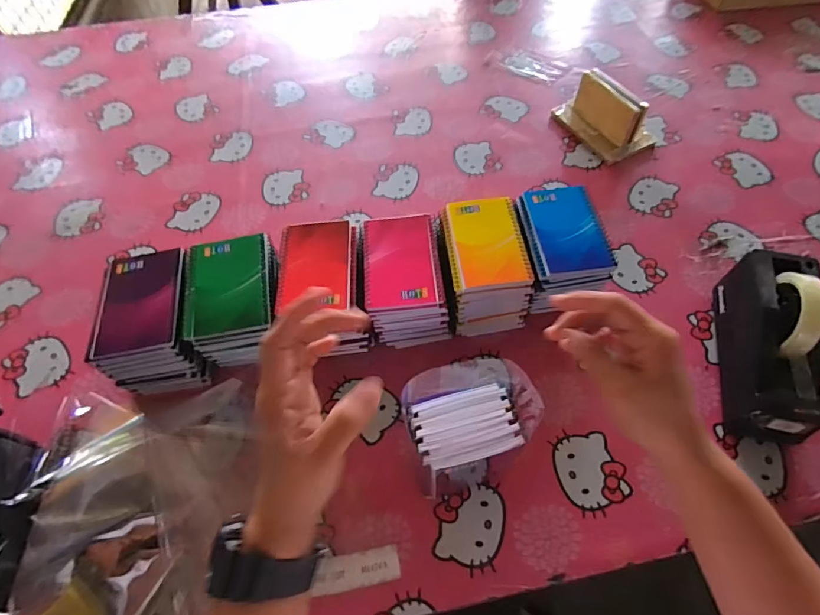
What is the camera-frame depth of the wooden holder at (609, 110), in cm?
74.3
